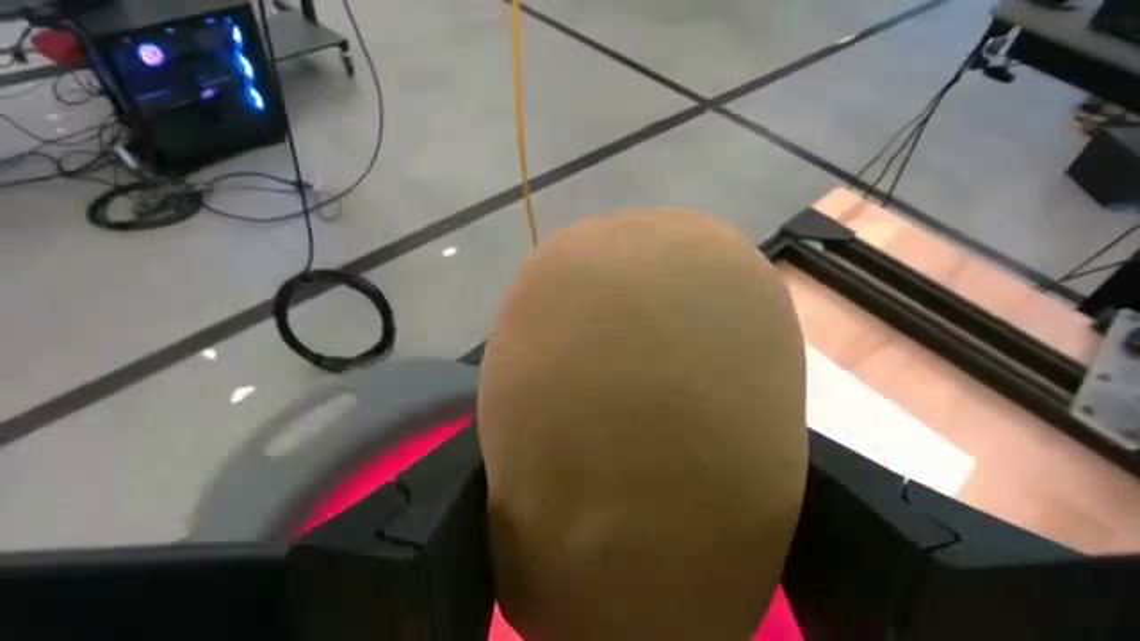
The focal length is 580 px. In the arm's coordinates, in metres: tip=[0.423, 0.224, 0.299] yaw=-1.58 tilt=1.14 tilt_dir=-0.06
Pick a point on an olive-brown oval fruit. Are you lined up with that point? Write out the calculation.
Olive-brown oval fruit: at (645, 419)
Where the gripper would land if lowered vertically: (628, 426)
Offset right in the picture: about -0.005 m (measured parallel to the ground, though from here the point appears right of the landing spot)
Offset up in the picture: about -0.022 m
Picture right, in the arm's axes = (cos(yaw), sin(yaw)) = (cos(-1.58), sin(-1.58)) = (-0.009, -1.000)
Picture up, in the arm's axes = (-sin(yaw), cos(yaw)) = (1.000, -0.009)
Move = offset right * picture right + offset up * picture up = -0.005 * (-0.009, -1.000) + (-0.022) * (1.000, -0.009) = (-0.022, 0.005) m
Goal = tip + move = (0.423, 0.224) + (-0.022, 0.005) = (0.401, 0.229) m
Length of the move = sqrt((-0.022)^2 + 0.005^2) = 0.023 m
Lined up (within 0.02 m)? 0.023 >= 0.02, so no
